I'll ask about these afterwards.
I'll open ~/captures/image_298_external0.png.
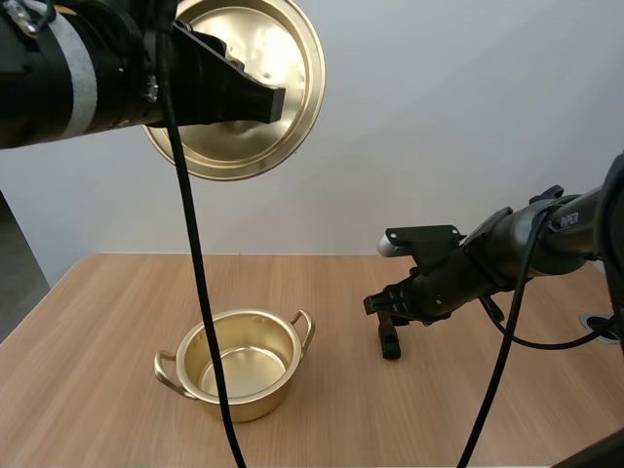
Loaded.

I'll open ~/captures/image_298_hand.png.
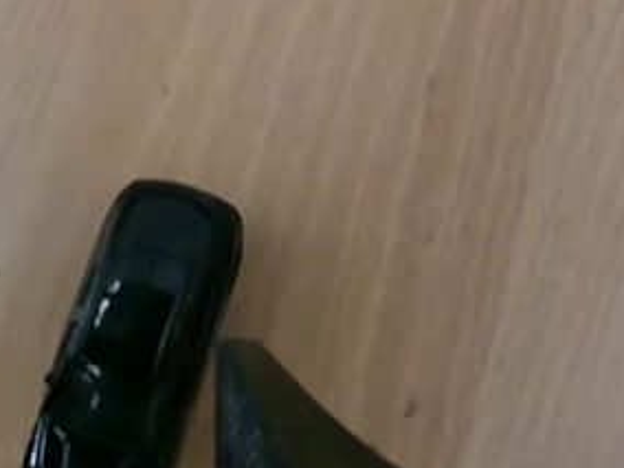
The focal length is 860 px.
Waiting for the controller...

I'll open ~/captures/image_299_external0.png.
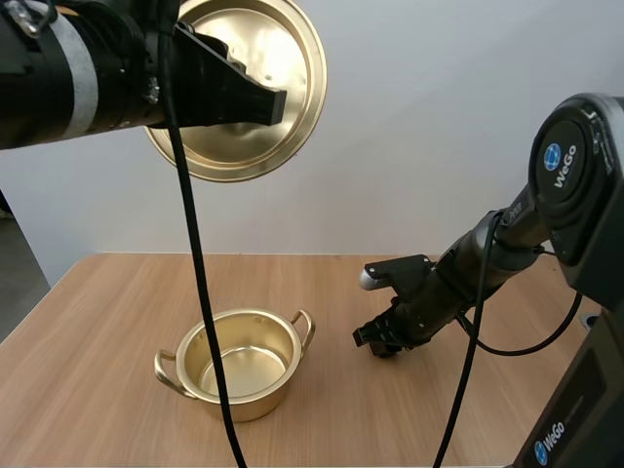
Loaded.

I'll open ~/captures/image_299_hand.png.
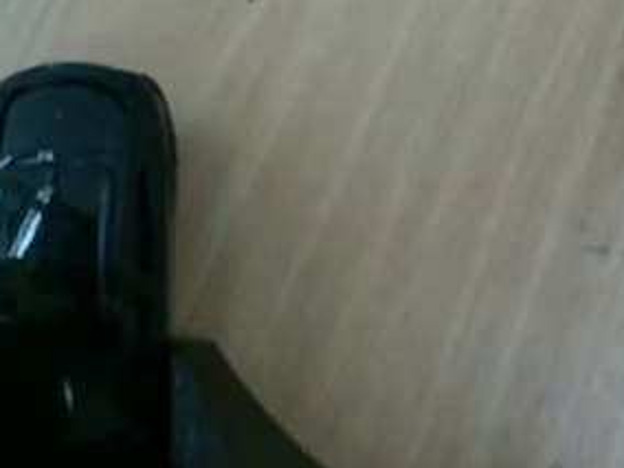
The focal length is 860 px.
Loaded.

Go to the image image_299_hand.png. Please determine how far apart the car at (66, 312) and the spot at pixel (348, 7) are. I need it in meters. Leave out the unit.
0.064
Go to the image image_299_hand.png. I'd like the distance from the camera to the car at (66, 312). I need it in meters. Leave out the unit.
0.105
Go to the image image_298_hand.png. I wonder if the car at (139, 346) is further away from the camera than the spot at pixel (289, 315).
No.
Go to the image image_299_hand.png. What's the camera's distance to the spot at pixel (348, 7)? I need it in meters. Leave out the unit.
0.132
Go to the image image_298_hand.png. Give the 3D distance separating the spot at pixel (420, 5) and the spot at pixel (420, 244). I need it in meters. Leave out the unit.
0.053
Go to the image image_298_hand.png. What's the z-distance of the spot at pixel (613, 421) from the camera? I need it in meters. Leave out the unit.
0.177
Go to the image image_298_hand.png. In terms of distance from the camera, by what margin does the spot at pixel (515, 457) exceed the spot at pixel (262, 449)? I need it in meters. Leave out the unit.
0.088
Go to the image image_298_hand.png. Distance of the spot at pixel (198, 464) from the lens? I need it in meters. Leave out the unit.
0.172
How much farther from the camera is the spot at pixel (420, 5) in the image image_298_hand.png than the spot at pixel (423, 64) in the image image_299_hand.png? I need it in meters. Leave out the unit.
0.057
